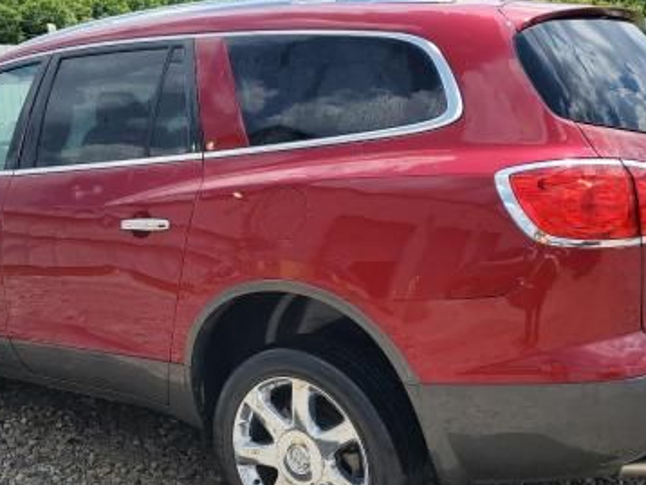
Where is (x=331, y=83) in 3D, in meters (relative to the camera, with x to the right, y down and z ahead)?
(0.02, -0.51, 3.12)

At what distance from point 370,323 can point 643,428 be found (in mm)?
813

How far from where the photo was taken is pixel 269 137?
3.18 m

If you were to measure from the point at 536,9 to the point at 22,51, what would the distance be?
227 cm

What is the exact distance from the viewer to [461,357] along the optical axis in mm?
2753

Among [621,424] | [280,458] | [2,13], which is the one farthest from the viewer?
[2,13]

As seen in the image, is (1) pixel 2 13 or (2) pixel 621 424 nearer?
(2) pixel 621 424

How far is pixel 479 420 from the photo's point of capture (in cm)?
277

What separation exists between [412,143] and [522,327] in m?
0.64

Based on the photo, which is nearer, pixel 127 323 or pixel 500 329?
pixel 500 329

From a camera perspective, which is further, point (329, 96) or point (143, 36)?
point (143, 36)

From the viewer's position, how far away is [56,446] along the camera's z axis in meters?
4.20

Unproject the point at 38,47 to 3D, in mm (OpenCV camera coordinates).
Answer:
(-1231, -844, 4088)

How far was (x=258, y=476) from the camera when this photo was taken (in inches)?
128

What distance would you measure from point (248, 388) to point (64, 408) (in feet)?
5.91

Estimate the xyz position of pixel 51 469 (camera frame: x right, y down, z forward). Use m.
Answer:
(-1.16, 0.97, 3.99)

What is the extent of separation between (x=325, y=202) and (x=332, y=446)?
2.55ft

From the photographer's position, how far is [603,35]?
126 inches

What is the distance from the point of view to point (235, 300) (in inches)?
127

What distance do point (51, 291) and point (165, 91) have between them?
0.94 m

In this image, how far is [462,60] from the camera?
288cm

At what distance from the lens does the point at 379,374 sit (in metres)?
2.98

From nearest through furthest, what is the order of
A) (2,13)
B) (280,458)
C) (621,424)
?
(621,424)
(280,458)
(2,13)
